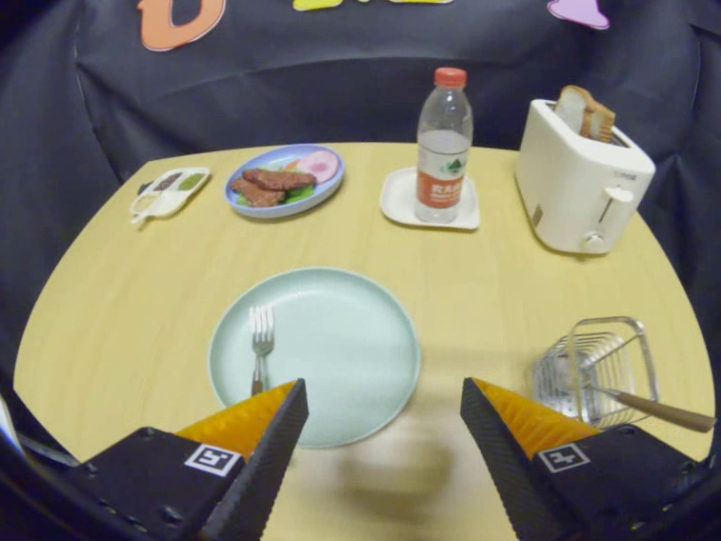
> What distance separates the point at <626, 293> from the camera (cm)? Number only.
30.0
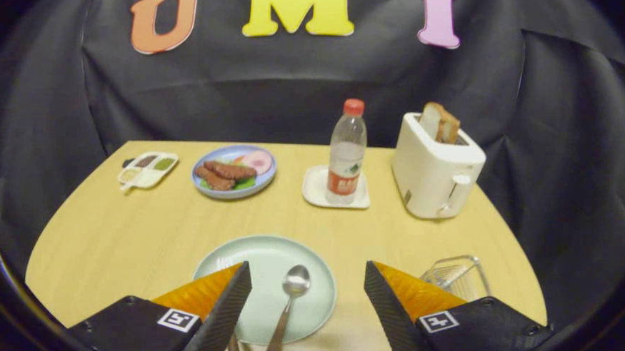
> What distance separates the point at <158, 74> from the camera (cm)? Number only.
62.0
